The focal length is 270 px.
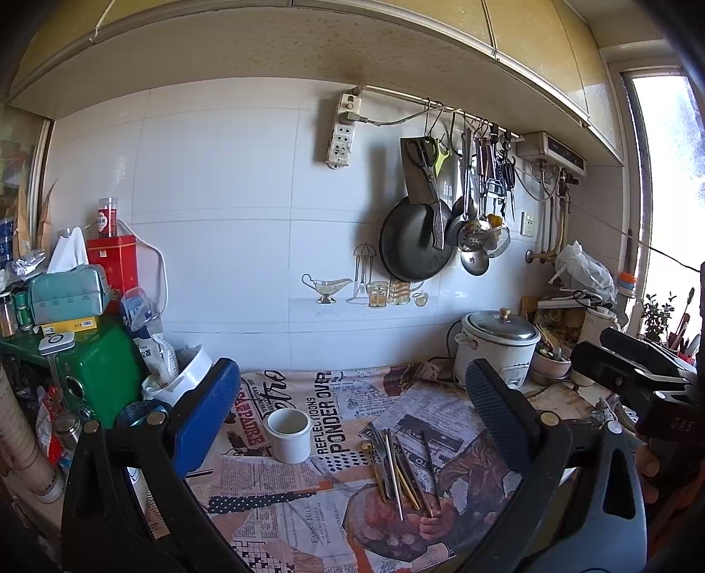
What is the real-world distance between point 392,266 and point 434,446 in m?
0.456

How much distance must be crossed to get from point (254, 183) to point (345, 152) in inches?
9.11

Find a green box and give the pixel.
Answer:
[103, 370]

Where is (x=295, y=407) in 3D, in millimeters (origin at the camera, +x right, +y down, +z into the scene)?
(-150, 320, 643)

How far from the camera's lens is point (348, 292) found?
722mm

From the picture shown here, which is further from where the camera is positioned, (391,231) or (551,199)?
(551,199)

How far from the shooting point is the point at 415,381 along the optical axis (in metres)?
0.795

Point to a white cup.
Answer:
(288, 433)

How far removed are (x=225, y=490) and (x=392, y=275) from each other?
645mm

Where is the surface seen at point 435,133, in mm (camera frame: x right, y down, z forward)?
(242, -438, 678)

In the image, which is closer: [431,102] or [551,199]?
[431,102]

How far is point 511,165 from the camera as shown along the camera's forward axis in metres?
0.672

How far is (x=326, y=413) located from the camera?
2.063ft

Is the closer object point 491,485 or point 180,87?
point 491,485

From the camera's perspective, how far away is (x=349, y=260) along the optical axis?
0.701m

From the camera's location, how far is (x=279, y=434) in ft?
1.412

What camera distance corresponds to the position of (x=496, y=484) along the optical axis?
380 millimetres

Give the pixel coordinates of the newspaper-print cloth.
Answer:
(307, 520)

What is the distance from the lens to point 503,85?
17.42 inches

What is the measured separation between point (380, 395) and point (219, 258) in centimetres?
56.6
